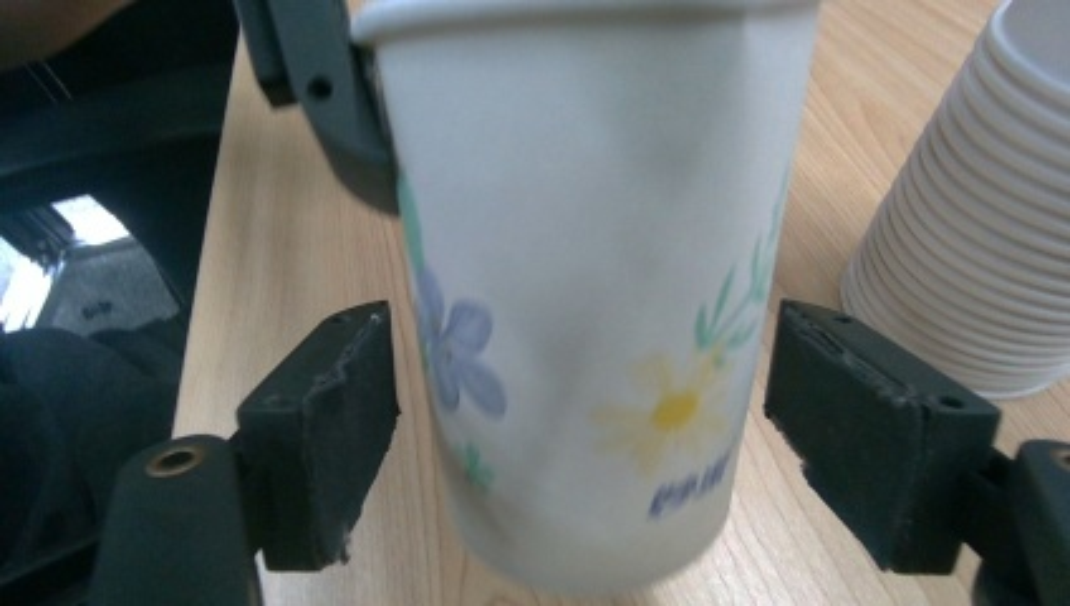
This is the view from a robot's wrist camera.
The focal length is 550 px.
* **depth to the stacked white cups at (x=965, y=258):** 15.0 centimeters
